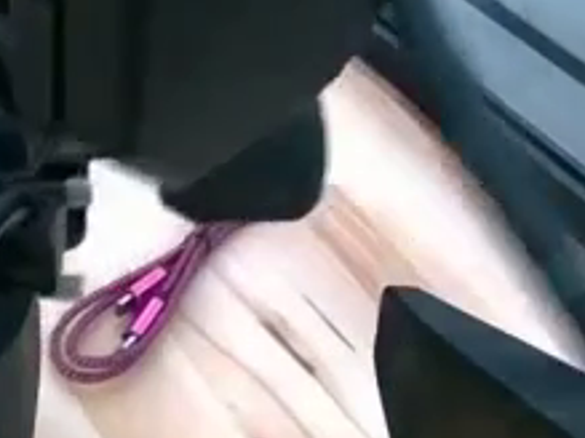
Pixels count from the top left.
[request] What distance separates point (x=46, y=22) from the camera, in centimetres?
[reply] around 9.8 cm
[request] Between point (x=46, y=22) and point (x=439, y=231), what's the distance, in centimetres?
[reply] around 30.9 cm
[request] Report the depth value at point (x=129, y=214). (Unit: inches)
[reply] around 13.9 in
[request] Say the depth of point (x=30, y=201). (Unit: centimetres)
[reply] around 14.4 cm
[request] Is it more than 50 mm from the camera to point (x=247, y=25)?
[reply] yes
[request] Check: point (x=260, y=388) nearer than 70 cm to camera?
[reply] yes
